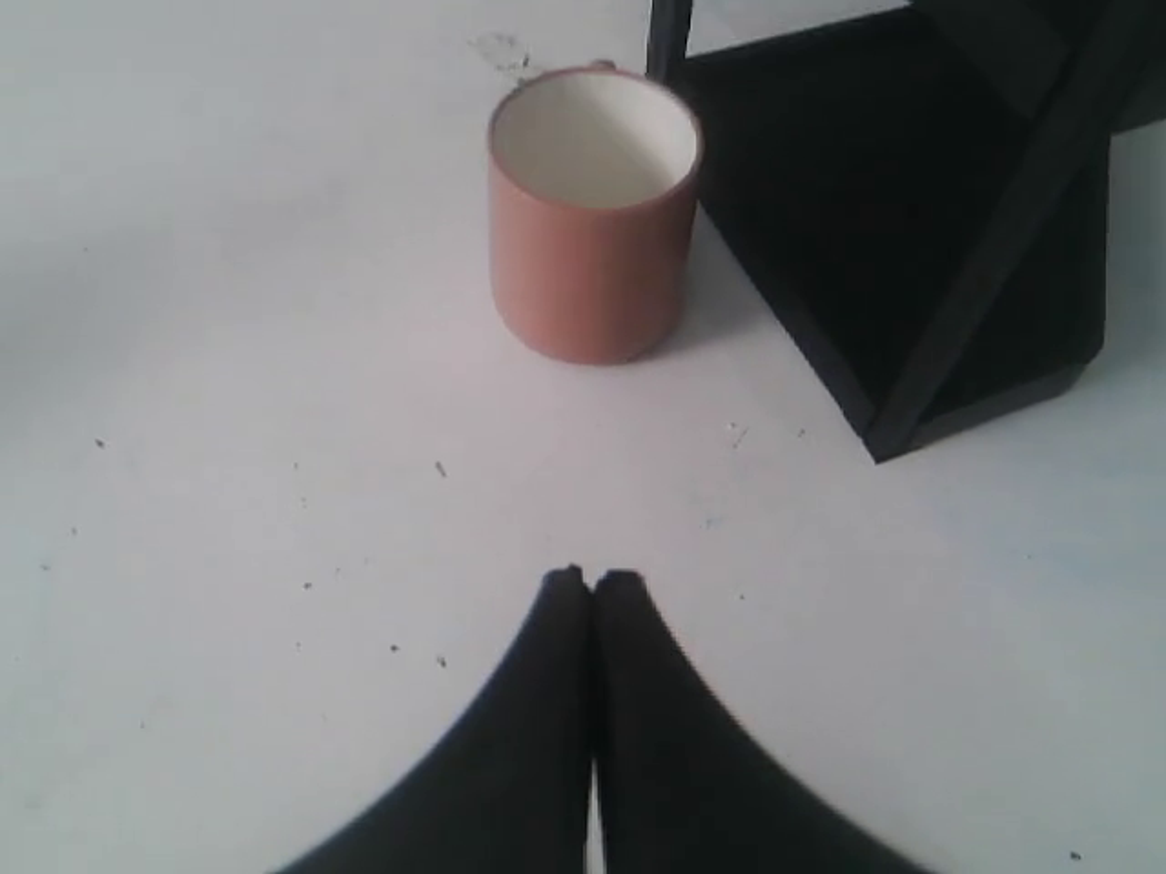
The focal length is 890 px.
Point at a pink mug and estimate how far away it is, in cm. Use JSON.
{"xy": [593, 217], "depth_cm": 31.1}
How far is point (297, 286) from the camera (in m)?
0.40
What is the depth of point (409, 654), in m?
0.31
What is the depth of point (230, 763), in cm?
28.8
